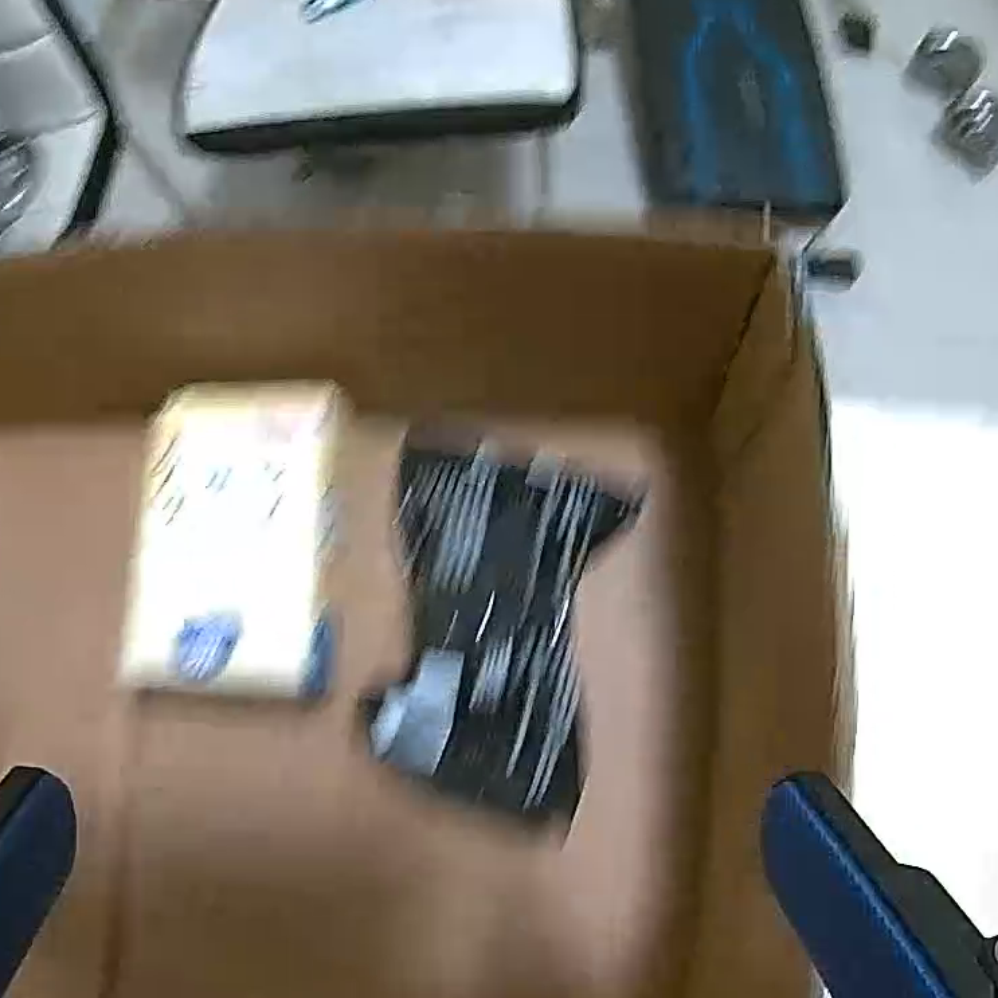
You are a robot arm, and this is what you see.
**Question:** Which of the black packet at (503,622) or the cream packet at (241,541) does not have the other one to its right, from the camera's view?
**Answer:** The black packet.

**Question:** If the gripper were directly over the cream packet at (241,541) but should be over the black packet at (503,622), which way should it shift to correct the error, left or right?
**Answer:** Right.

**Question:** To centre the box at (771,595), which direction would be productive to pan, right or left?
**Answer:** Right.

